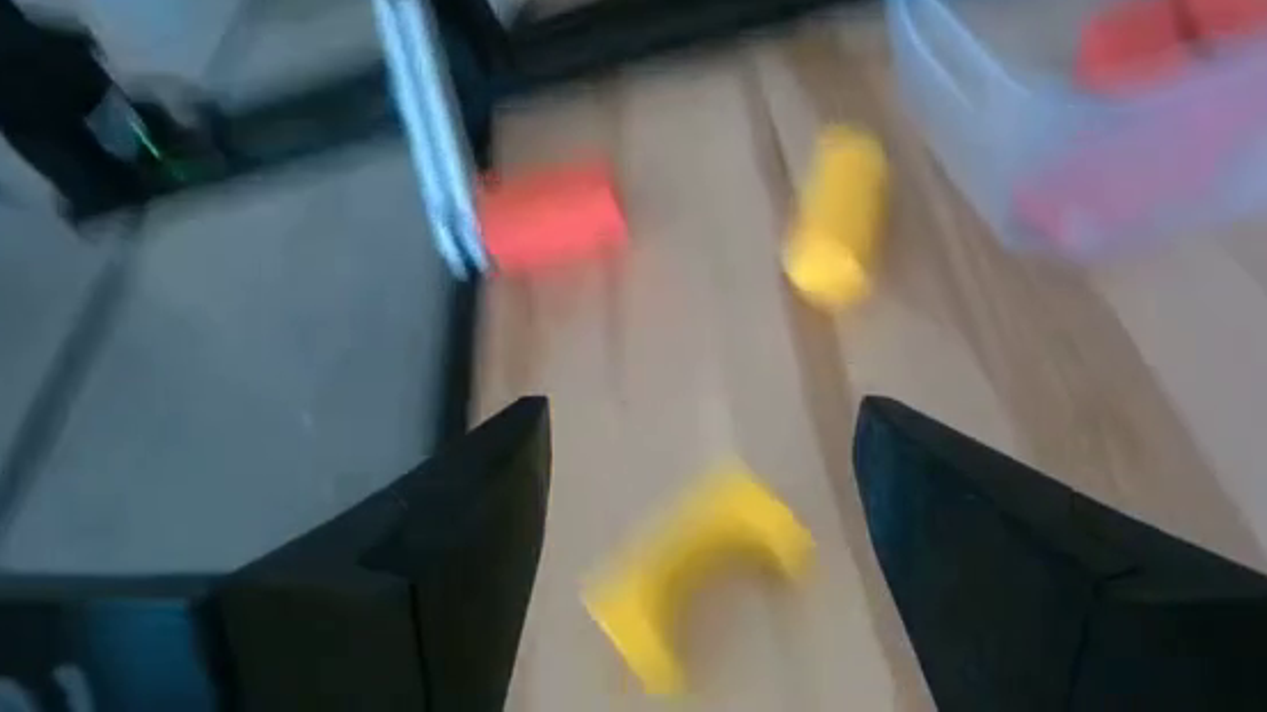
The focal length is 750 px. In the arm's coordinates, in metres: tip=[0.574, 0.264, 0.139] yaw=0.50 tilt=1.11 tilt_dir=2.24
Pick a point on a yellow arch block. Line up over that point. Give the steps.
Yellow arch block: pixel (732, 525)
Where the gripper would land: (823, 672)
Offset right in the image ≈ -0.021 m
Offset up in the image ≈ 0.043 m
Image right, in the arm's axes = (cos(yaw), sin(yaw)) = (cos(0.50), sin(0.50)) = (0.878, 0.479)
Image up, in the arm's axes = (-sin(yaw), cos(yaw)) = (-0.479, 0.878)
Move = offset right × image right + offset up × image up = -0.021 × (0.878, 0.479) + 0.043 × (-0.479, 0.878) = (-0.039, 0.028) m
Goal = tip + move = (0.574, 0.264) + (-0.039, 0.028) = (0.535, 0.292) m
Distance to move = √((-0.039)² + 0.028²) = 0.048 m
Lined up before moving (within 0.02 m)? 0.048 ≥ 0.02, so no
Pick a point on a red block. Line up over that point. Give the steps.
Red block: pixel (548, 211)
Where the gripper would land: (823, 672)
Offset right in the image ≈ -0.085 m
Offset up in the image ≈ 0.183 m
Image right, in the arm's axes = (cos(yaw), sin(yaw)) = (cos(0.50), sin(0.50)) = (0.878, 0.479)
Image up, in the arm's axes = (-sin(yaw), cos(yaw)) = (-0.479, 0.878)
Move = offset right × image right + offset up × image up = -0.085 × (0.878, 0.479) + 0.183 × (-0.479, 0.878) = (-0.162, 0.120) m
Goal = tip + move = (0.574, 0.264) + (-0.162, 0.120) = (0.412, 0.384) m
Distance to move = √((-0.162)² + 0.120²) = 0.202 m
Lined up before moving (within 0.02 m)? 0.202 ≥ 0.02, so no
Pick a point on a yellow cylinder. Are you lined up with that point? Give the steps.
Yellow cylinder: pixel (835, 243)
Where the gripper would land: (823, 672)
Offset right in the image ≈ 0.028 m
Offset up in the image ≈ 0.135 m
Image right, in the arm's axes = (cos(yaw), sin(yaw)) = (cos(0.50), sin(0.50)) = (0.878, 0.479)
Image up, in the arm's axes = (-sin(yaw), cos(yaw)) = (-0.479, 0.878)
Move = offset right × image right + offset up × image up = 0.028 × (0.878, 0.479) + 0.135 × (-0.479, 0.878) = (-0.040, 0.132) m
Goal = tip + move = (0.574, 0.264) + (-0.040, 0.132) = (0.534, 0.396) m
Distance to move = √((-0.040)² + 0.132²) = 0.138 m
Lined up (within 0.02 m)? 0.138 ≥ 0.02, so no
